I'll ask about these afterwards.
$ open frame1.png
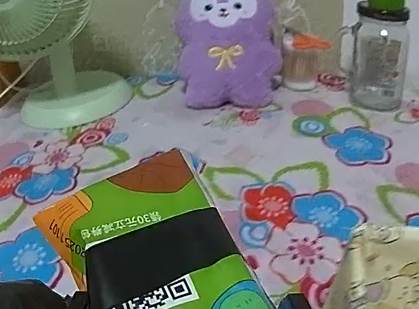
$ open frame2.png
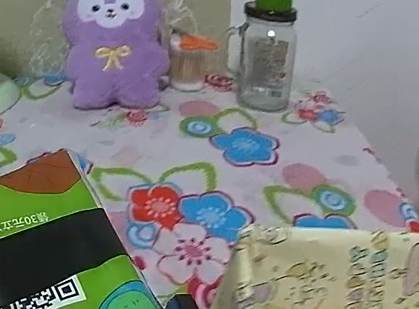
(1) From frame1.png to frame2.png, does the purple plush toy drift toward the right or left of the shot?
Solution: Left.
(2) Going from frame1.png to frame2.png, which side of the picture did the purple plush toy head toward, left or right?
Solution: Left.
